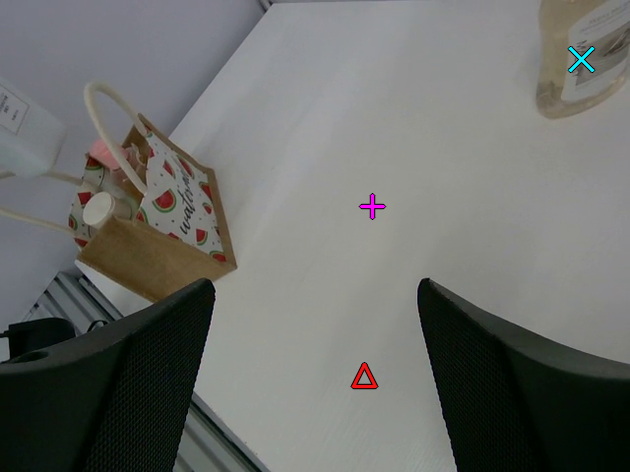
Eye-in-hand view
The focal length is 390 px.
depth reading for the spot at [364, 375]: 41 centimetres
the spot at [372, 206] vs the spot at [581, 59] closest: The spot at [581, 59]
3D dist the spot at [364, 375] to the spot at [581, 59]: 38 centimetres
